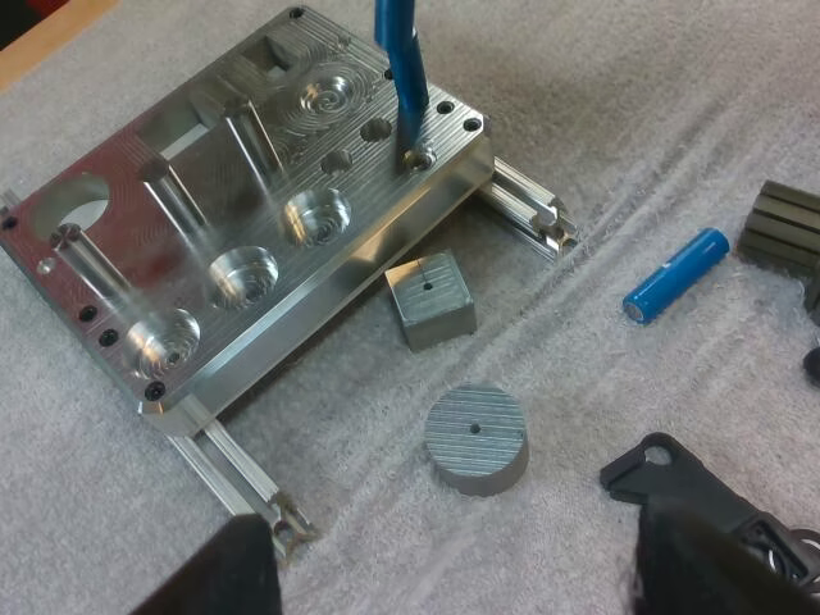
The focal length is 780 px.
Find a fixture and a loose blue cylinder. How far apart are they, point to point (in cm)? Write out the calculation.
Fixture: at (232, 218), depth ~ 43.6 cm
Loose blue cylinder: at (675, 274), depth ~ 42.2 cm
Difference across the image ~ 24.5 cm
Depth difference = 43.6 - 42.2 = 1.4 cm
Total distance = sqrt(difference across the image**2 + depth difference**2) = sqrt(24.5**2 + 1.4**2) = 24.5 cm
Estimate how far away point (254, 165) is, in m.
0.446
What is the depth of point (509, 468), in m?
0.372
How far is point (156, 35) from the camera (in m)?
0.628
